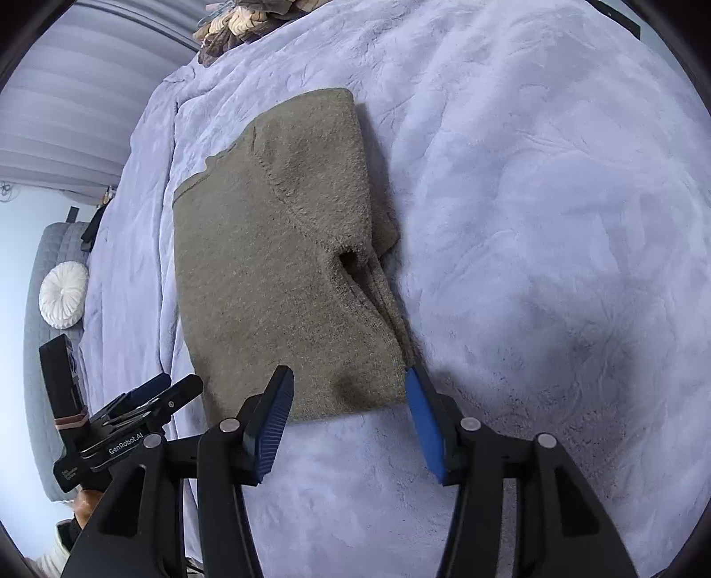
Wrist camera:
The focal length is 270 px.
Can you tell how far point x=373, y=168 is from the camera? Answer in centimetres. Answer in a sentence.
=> The distance between the lens and point x=373, y=168 is 17.1 cm.
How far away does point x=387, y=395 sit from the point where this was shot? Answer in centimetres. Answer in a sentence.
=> Looking through the camera, point x=387, y=395 is about 14.5 cm away.
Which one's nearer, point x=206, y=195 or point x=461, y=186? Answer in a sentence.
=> In the depth comparison of point x=206, y=195 and point x=461, y=186, the closer one is point x=461, y=186.
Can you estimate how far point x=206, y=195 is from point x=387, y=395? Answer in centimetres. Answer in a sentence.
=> The Euclidean distance from point x=387, y=395 to point x=206, y=195 measures 25.1 cm.
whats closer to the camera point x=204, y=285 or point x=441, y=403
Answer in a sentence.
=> In the comparison between point x=204, y=285 and point x=441, y=403, the closer to the camera is point x=441, y=403.
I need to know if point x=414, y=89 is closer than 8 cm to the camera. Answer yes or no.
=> no
